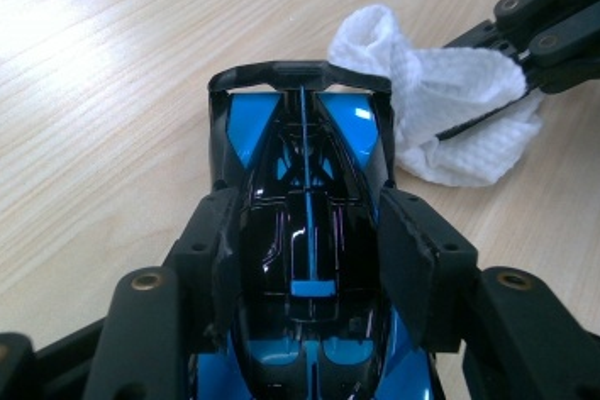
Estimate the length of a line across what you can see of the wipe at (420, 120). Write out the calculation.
Real span ≈ 4.7 cm
Edge pixels: (402, 167), (450, 47)
Span in the image = √((450 - 402)² + (167 - 47)²) = 129 px
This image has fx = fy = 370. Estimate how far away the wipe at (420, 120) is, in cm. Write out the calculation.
Distance from the camera = focal length × real span / span in the image = 370 × 4.7 / 129 = 13.5 cm
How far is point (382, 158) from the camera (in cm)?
11.2
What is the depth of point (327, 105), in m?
0.126
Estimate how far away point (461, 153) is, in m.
0.141
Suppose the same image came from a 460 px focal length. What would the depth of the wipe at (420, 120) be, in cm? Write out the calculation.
Distance from the camera = focal length × real span / span in the image = 460 × 4.7 / 129 = 16.8 cm
